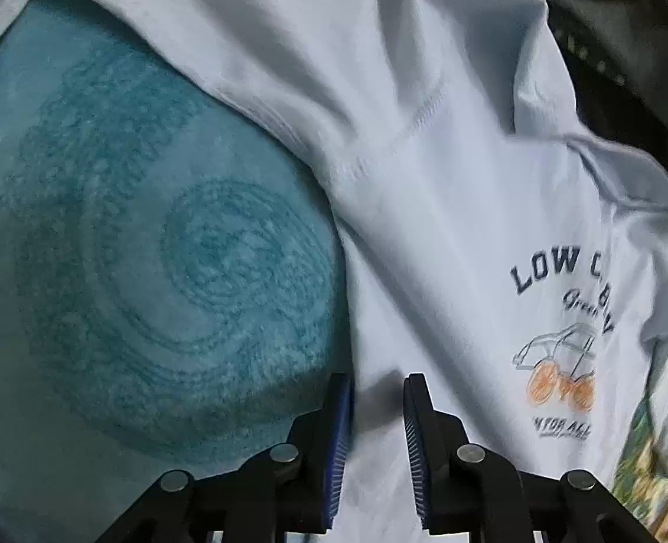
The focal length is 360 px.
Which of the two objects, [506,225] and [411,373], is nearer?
[411,373]

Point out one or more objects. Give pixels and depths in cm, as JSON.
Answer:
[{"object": "pale blue long-sleeved shirt", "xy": [427, 180], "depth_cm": 12.0}, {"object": "teal blanket", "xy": [120, 275], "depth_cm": 9.8}]

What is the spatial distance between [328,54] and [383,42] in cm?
2.6

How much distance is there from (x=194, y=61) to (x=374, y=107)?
0.203ft

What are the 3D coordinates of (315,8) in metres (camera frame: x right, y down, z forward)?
(-0.009, -0.089, 0.099)

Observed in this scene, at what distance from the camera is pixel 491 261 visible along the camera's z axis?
134 mm

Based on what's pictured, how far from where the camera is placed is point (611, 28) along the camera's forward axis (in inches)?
5.14

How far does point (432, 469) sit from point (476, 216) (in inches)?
3.82

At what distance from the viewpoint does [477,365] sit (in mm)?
120

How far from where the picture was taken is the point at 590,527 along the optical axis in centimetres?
4.1

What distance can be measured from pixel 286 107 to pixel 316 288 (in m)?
0.06

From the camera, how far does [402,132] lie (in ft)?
0.38

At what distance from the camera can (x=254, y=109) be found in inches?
4.04

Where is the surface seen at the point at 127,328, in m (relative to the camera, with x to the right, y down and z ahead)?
(-0.065, 0.017, 0.098)

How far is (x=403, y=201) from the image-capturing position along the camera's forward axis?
0.11 m

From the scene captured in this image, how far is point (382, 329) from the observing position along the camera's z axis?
0.377 feet

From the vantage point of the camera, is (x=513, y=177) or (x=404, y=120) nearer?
(x=404, y=120)

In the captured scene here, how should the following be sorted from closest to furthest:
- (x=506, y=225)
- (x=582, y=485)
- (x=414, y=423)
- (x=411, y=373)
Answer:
1. (x=582, y=485)
2. (x=414, y=423)
3. (x=411, y=373)
4. (x=506, y=225)
